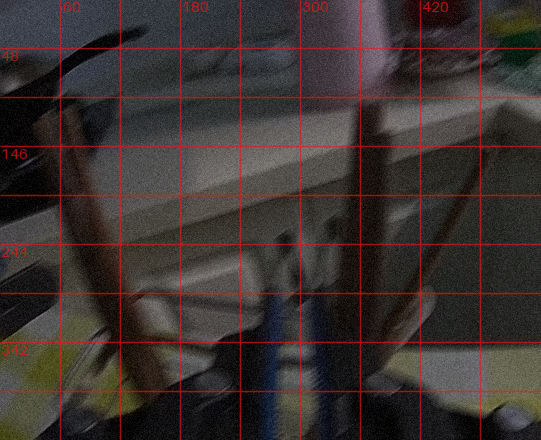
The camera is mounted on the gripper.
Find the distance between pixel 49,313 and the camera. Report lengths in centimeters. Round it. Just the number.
48
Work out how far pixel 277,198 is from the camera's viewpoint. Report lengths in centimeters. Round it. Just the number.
50
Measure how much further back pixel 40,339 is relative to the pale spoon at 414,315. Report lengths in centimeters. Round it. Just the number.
28
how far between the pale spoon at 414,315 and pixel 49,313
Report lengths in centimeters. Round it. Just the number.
47
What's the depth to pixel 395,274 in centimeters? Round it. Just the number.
62
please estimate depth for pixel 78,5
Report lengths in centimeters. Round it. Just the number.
81
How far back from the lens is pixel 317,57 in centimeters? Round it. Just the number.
51
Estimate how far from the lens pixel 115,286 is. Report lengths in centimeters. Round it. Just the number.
21
